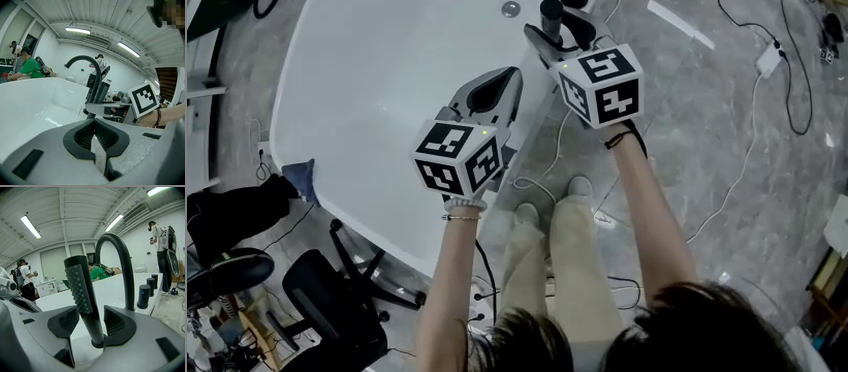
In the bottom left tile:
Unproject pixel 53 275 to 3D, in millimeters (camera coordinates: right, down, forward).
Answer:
(-2335, -246, 2803)

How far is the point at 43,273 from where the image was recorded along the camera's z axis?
2.587 metres

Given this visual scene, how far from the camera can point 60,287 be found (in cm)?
283.5

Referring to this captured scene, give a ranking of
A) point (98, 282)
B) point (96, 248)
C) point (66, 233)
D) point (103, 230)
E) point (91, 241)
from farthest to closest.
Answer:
point (91, 241), point (103, 230), point (66, 233), point (98, 282), point (96, 248)

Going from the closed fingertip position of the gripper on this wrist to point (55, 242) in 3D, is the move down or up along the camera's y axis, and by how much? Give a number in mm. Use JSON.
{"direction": "up", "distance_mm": 2137}

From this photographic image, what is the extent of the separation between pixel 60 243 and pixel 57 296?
135.22 inches

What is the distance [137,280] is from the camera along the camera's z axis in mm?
725

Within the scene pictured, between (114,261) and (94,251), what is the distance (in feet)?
5.265

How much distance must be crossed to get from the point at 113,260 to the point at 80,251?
239.3 centimetres

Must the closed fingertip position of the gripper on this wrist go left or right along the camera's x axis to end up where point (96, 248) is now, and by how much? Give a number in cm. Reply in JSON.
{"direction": "right", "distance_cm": 2.9}

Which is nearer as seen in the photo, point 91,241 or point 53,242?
point 53,242

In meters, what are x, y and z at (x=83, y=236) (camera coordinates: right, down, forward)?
(-0.537, -2.626, 2.855)

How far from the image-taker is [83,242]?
3090 millimetres

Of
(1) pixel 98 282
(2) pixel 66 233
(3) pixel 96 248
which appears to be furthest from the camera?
(2) pixel 66 233

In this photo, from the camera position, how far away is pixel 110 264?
3.770m

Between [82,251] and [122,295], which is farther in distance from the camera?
[82,251]

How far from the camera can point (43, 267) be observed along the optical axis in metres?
2.562

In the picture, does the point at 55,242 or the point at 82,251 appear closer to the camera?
the point at 55,242

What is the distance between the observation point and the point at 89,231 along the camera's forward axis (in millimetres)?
2515

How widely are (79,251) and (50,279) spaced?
2.496 metres

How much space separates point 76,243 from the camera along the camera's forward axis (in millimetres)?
2987

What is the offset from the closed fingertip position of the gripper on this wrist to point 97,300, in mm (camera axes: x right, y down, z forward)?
(89, 293, 752)

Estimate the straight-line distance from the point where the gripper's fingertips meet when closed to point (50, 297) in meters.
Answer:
0.805

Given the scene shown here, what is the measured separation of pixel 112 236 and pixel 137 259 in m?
3.609

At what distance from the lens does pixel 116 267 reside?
2.531 m

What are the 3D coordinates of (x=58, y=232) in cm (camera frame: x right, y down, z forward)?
(-160.6, -228.9, 189.4)

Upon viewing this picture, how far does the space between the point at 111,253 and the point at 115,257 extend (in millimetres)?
400
